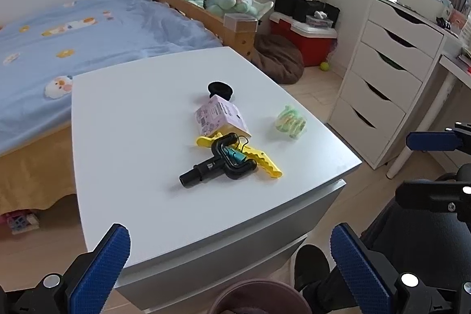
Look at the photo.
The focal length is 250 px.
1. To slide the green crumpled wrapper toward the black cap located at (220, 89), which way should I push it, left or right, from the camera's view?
Left.
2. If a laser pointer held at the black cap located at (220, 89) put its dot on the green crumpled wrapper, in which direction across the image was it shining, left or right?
Right.
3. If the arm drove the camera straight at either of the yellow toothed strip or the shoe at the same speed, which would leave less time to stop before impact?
The yellow toothed strip.
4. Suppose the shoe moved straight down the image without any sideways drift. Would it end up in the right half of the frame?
Yes.
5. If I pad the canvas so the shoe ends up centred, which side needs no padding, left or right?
Left.
